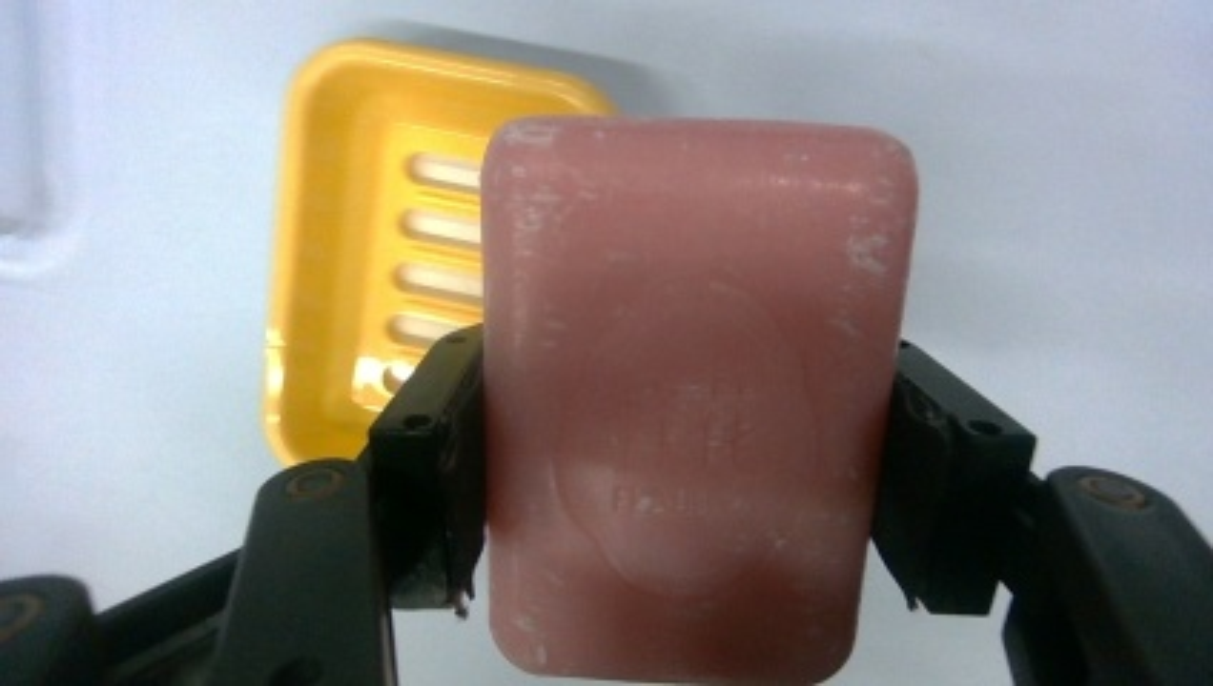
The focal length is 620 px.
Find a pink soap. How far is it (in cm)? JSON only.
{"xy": [696, 241], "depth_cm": 6.3}
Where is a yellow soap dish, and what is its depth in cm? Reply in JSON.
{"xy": [399, 107], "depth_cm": 18.1}
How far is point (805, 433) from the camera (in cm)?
6.9
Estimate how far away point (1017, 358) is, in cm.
20.5
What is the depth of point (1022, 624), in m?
0.062
